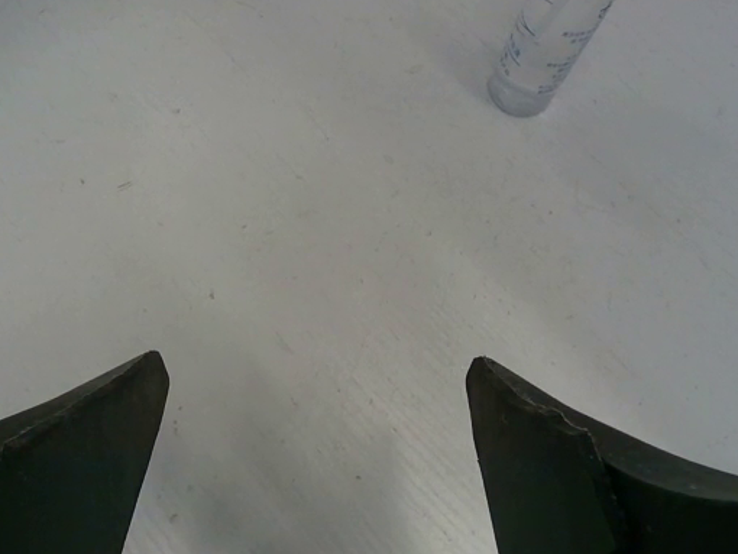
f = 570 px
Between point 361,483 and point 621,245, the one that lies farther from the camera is point 621,245.
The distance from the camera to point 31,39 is 275 mm.
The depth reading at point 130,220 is 247 mm.
